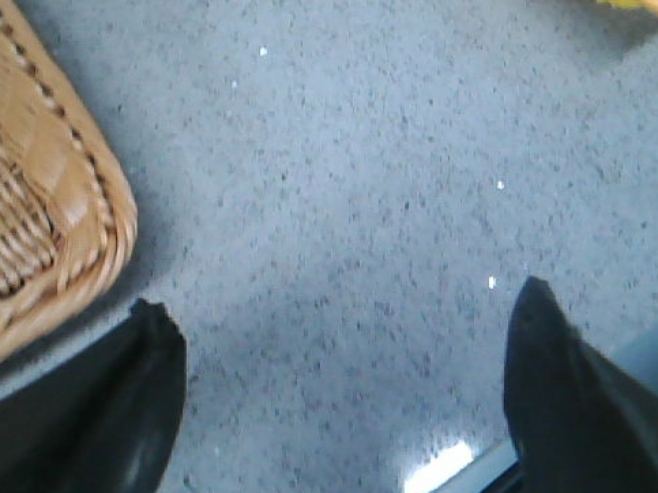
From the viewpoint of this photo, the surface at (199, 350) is 30 centimeters away.
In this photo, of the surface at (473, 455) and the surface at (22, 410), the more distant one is the surface at (473, 455).
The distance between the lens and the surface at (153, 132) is 33 centimeters.
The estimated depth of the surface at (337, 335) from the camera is 30 centimeters.
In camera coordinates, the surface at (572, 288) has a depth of 31 centimeters.
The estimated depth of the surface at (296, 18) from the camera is 35 centimeters.
